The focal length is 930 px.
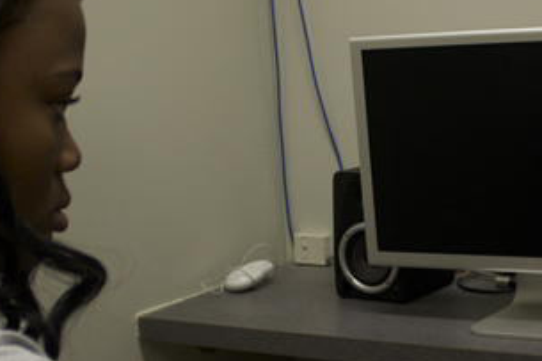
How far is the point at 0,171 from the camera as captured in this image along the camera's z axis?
73cm

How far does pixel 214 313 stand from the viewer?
175 cm

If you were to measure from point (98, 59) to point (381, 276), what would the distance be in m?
0.62

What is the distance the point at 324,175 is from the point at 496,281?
0.49 m

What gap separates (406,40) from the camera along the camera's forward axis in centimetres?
148

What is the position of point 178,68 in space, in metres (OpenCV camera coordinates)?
(-0.17, -0.21, 1.89)

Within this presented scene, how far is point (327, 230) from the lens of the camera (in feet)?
6.89

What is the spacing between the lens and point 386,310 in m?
1.65

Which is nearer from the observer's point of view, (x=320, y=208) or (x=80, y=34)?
(x=80, y=34)

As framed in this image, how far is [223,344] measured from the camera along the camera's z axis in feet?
5.47

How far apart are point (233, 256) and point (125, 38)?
52 centimetres

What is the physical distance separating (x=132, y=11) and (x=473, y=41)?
2.20 ft

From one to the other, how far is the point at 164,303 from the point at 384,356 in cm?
55

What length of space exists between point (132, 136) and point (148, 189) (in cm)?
10

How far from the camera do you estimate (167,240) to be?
186cm

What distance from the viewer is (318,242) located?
2.10m

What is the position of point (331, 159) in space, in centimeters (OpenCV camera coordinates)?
(13, -5, 208)

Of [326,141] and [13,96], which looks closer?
[13,96]

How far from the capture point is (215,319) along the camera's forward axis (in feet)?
5.61

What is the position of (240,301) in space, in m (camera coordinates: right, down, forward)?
(-0.06, 0.23, 1.82)
